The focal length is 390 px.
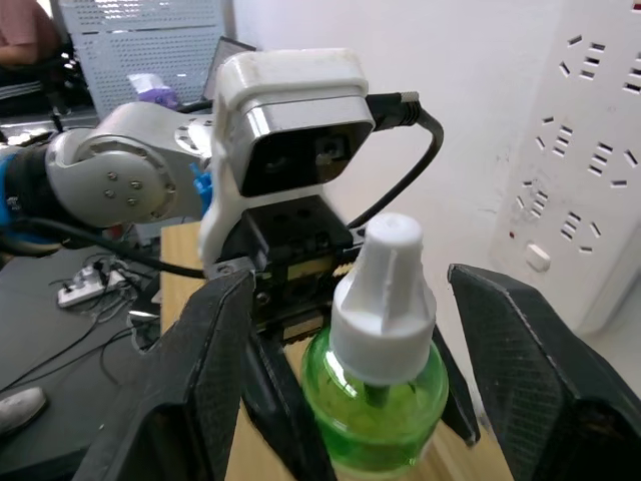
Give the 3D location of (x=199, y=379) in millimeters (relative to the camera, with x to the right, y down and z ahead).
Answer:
(-19, 23, 62)

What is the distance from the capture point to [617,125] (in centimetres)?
18.0

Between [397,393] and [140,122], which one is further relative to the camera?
[140,122]

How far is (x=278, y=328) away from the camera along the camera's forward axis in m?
0.158

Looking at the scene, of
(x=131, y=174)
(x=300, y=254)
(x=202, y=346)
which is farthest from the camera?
(x=131, y=174)

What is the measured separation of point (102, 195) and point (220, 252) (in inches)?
3.78

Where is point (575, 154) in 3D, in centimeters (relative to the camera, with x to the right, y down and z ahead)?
(13.3, -4.4, 20.2)

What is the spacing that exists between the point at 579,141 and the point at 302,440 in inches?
7.68

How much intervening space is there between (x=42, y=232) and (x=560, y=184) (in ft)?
0.967

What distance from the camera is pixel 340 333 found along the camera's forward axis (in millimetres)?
109

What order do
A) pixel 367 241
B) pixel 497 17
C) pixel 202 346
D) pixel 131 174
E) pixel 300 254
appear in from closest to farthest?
pixel 202 346 → pixel 367 241 → pixel 300 254 → pixel 131 174 → pixel 497 17

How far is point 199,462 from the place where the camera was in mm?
64

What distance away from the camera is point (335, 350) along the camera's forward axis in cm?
11.8

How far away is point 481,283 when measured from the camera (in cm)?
8.9

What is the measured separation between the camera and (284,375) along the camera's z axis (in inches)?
5.24

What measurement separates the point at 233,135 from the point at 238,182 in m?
0.019

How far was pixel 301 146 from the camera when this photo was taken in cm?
12.7

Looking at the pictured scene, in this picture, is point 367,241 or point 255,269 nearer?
point 367,241

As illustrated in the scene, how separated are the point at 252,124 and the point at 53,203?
6.48 inches

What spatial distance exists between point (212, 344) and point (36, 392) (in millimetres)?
1365

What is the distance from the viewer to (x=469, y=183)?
31.6 cm

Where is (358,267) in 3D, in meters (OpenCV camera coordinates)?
(0.010, 0.007, 0.102)

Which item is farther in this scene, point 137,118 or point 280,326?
point 137,118
